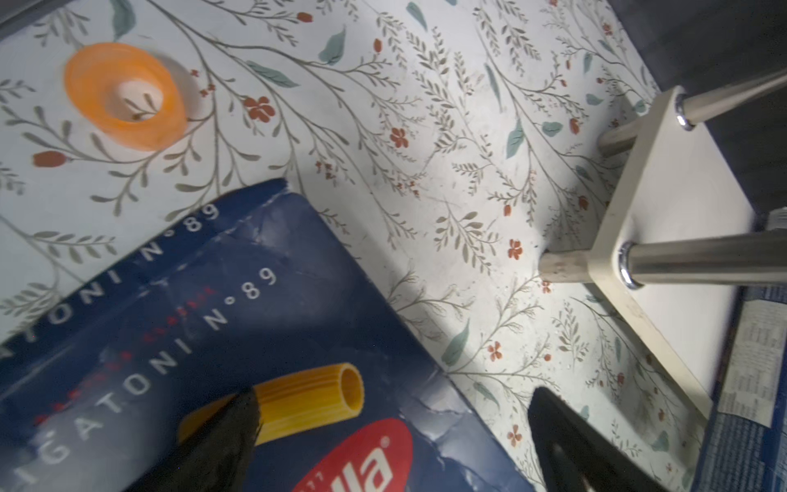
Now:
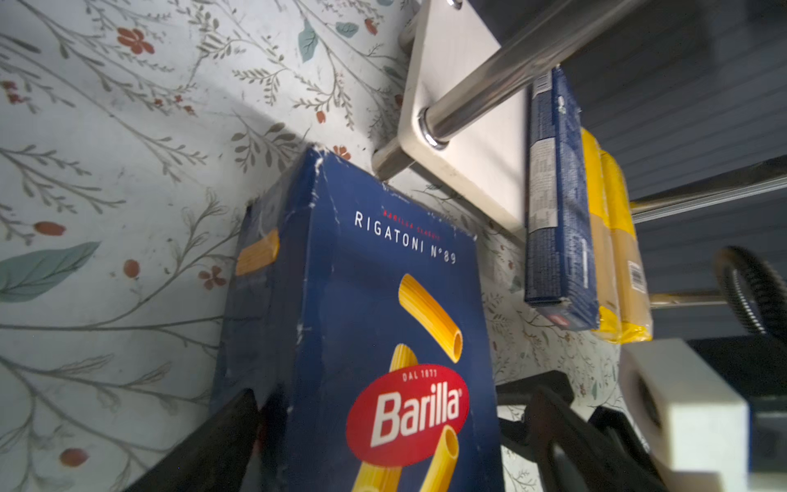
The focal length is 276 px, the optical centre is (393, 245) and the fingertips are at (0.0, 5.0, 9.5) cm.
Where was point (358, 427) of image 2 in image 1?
out of view
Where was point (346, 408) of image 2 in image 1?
out of view
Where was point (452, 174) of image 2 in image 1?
[637, 315]
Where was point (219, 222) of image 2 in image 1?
[410, 288]
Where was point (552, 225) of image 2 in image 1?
[762, 422]
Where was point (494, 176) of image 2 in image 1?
[685, 324]
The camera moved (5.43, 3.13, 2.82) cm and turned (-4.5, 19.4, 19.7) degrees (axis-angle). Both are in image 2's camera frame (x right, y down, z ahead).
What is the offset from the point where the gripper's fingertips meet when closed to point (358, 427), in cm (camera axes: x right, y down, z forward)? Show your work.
In image 1: out of view, so can't triangulate
Depth by eye: about 9.3 cm
Right of the camera: about -1.2 cm
Down from the camera: about 5.8 cm
Offset = (right, down, depth) - fingertips = (-1.2, 5.8, 9.3) - (0.0, 5.0, 9.5) = (-1.2, 0.8, -0.2) cm
Between the fingers? yes
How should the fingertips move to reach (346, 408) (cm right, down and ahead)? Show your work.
In image 1: out of view, so can't triangulate
Depth by eye: about 9.2 cm
Right of the camera: about -1.6 cm
Down from the camera: about 5.1 cm
Offset = (right, down, depth) - fingertips = (-1.6, 5.1, 9.2) - (0.0, 5.0, 9.5) = (-1.6, 0.1, -0.3) cm
Between the fingers? yes
